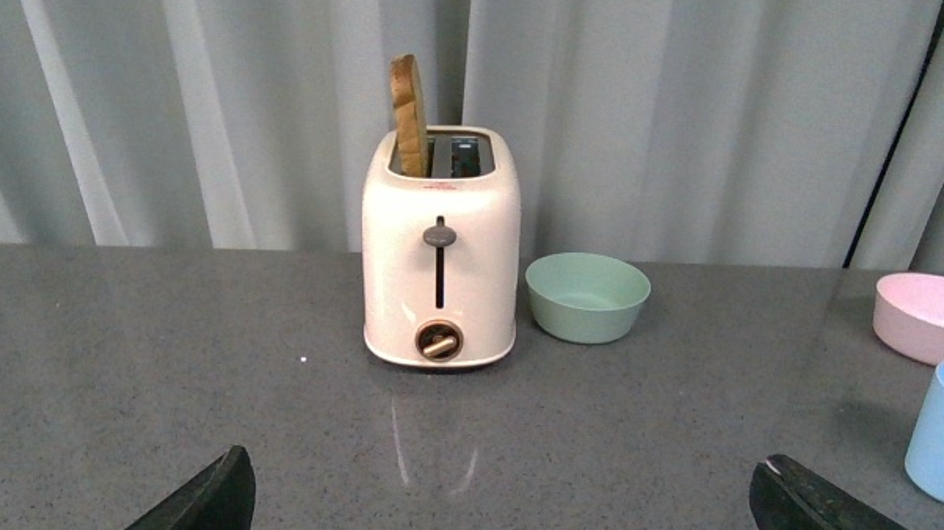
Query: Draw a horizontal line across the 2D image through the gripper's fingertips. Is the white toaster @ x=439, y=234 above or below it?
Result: The white toaster @ x=439, y=234 appears above the gripper's fingertips in the 2D image.
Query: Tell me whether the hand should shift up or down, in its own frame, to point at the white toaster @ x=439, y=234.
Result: The gripper should go down.
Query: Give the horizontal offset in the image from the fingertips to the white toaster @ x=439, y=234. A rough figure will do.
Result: Left 1 centimetre.
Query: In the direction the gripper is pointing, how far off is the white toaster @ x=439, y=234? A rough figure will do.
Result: About 34 centimetres.
